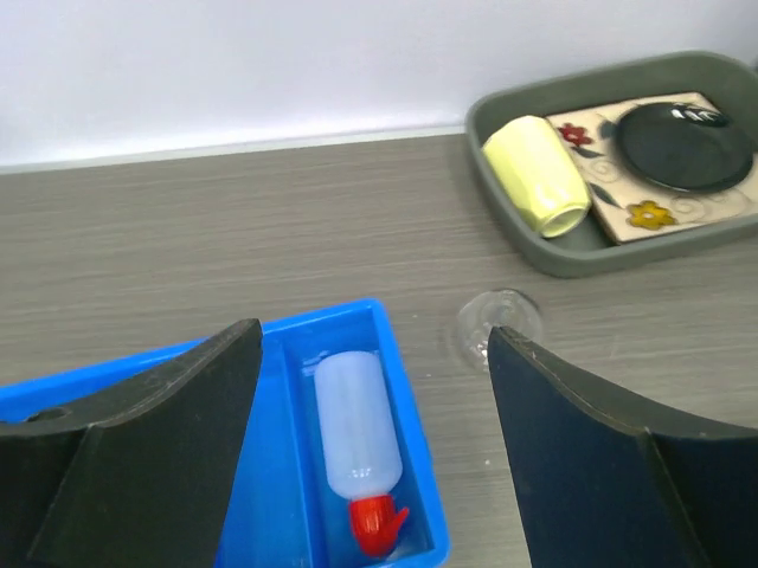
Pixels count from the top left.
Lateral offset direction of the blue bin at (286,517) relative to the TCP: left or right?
left
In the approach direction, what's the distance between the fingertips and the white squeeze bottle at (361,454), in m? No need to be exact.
around 0.04 m
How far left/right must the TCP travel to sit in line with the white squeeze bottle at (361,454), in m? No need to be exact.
0.01 m to the left
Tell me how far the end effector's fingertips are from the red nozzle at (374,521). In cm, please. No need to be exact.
around 23 cm
